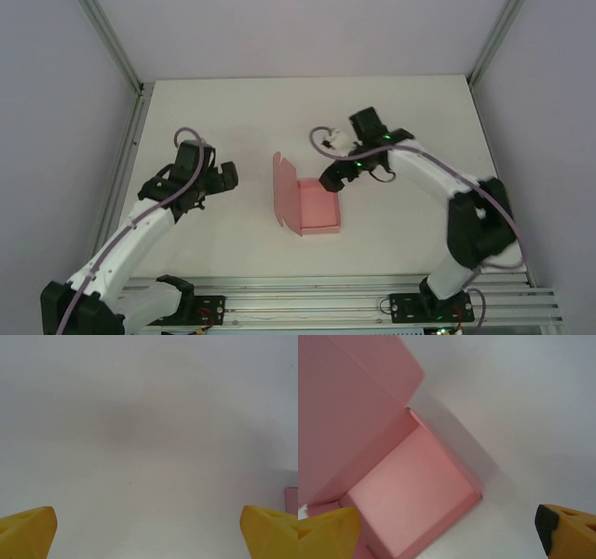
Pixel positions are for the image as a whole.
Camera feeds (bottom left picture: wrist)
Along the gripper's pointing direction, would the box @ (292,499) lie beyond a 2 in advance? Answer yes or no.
Yes.
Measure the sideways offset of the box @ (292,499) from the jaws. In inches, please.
7.9 in right.
